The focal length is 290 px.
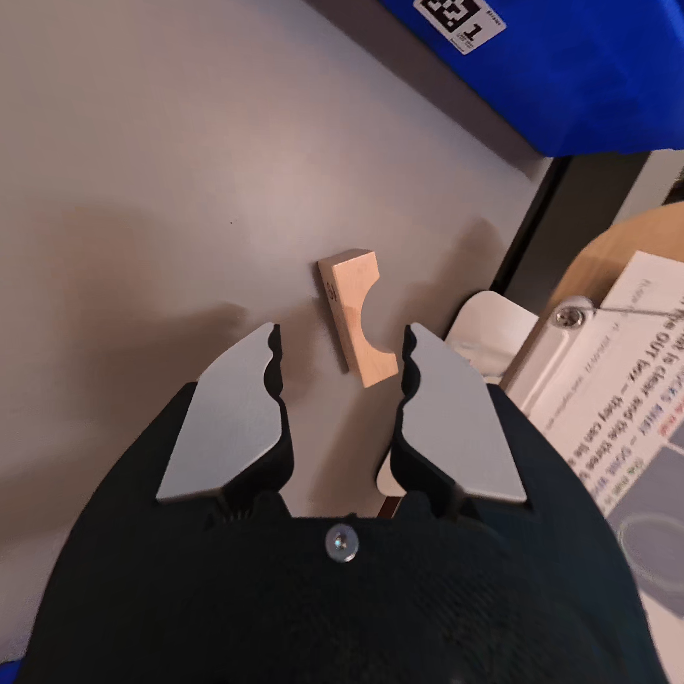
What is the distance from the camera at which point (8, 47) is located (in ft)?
0.38

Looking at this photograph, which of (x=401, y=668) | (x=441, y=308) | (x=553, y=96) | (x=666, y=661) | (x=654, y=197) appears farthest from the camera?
(x=654, y=197)

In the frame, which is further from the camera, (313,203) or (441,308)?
(441,308)

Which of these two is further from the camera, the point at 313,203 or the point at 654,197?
the point at 654,197

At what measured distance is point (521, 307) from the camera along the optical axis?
0.905ft

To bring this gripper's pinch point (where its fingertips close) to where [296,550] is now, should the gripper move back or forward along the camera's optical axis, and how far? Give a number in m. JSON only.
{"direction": "back", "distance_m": 0.096}

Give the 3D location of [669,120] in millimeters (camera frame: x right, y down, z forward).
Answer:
(169, -114, 148)

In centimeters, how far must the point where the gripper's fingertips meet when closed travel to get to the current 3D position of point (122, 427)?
15.7

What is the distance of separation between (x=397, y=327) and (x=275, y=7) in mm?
196

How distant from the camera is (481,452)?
69mm

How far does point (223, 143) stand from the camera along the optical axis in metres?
0.15

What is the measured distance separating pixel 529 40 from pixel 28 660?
256 millimetres

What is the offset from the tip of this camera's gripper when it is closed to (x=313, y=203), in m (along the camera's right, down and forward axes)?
(-0.018, -0.079, 0.034)

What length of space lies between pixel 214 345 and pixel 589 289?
0.22 metres

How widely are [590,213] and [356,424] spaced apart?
297 mm

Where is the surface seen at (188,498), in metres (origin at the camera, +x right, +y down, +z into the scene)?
(-0.032, 0.033, 0.060)

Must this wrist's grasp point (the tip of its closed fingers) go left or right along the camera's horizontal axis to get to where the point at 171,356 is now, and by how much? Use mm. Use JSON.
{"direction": "left", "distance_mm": 106}

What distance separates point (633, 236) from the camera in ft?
0.47

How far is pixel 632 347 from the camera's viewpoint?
0.444 feet

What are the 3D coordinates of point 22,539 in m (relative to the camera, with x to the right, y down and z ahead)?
(-0.202, 0.125, 0.182)

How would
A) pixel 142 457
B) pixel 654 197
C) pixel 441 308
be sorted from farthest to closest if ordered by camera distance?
pixel 654 197 > pixel 441 308 > pixel 142 457

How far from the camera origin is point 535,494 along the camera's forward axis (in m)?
0.06

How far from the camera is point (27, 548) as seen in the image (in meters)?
0.18

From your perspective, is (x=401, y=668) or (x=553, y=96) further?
(x=553, y=96)

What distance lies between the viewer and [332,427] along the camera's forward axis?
0.25 metres

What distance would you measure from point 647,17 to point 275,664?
0.722ft

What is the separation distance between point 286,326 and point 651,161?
15.16 inches
